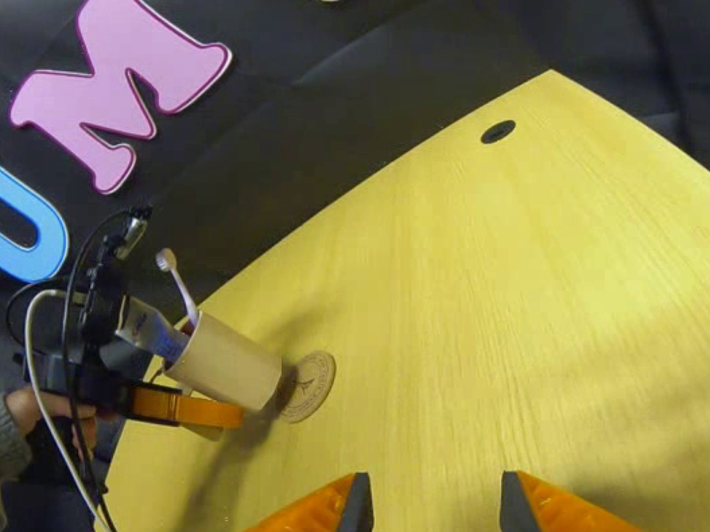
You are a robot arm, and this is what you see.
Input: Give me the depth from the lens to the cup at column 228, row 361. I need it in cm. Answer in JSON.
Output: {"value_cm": 39.5}
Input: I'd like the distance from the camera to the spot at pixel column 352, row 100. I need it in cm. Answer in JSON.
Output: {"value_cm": 63.8}
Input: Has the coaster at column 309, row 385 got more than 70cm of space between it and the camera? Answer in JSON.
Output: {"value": false}
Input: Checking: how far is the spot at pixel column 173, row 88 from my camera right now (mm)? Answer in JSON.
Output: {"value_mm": 596}
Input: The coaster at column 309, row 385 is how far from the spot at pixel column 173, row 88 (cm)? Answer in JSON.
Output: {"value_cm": 55.0}
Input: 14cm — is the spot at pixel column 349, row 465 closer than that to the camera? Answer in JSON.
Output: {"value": false}
